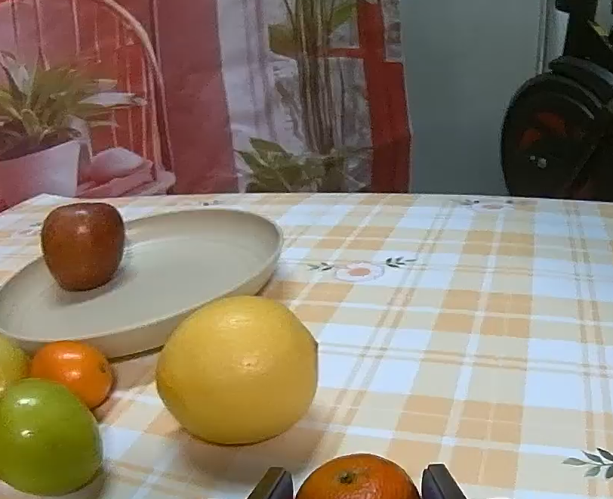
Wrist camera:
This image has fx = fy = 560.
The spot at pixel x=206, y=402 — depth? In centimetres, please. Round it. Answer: 19 centimetres
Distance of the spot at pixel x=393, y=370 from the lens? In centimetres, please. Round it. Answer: 25 centimetres
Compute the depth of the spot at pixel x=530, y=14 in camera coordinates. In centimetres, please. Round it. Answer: 152 centimetres
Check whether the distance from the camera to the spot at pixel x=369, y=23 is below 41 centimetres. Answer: nope
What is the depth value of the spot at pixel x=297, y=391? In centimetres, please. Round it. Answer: 20 centimetres
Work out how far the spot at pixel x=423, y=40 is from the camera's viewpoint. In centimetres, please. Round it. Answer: 150 centimetres
